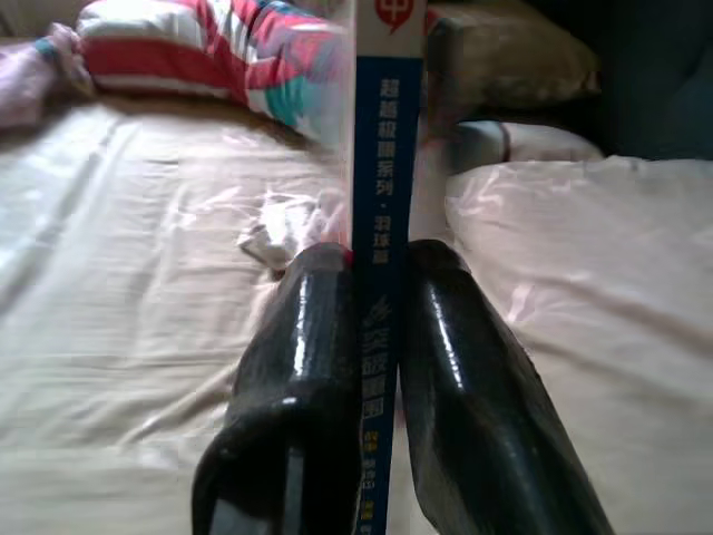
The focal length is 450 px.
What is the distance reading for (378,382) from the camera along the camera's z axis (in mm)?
94

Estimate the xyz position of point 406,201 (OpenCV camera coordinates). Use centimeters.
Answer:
(0.9, -1.1, 7.7)

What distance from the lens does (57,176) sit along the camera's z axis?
0.744 metres

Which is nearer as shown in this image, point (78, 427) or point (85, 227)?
point (78, 427)

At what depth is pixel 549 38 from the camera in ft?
2.769

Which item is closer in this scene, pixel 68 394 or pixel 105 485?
pixel 105 485

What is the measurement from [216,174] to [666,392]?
0.678 metres

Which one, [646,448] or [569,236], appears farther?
[569,236]

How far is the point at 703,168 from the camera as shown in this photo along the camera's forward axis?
59.0 centimetres

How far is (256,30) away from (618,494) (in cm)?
85.1

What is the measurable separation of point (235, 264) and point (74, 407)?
0.245 m

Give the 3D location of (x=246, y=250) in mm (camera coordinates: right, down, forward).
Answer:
(-151, -18, 625)

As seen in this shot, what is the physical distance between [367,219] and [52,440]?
1.559 ft

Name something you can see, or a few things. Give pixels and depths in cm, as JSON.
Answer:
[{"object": "thin blue-spined package", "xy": [386, 167], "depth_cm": 7.4}]

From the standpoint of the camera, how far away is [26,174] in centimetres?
74.6

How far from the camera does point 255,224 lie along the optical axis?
0.664 metres

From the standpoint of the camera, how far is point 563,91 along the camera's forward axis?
0.871m

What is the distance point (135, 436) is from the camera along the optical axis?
1.385 ft
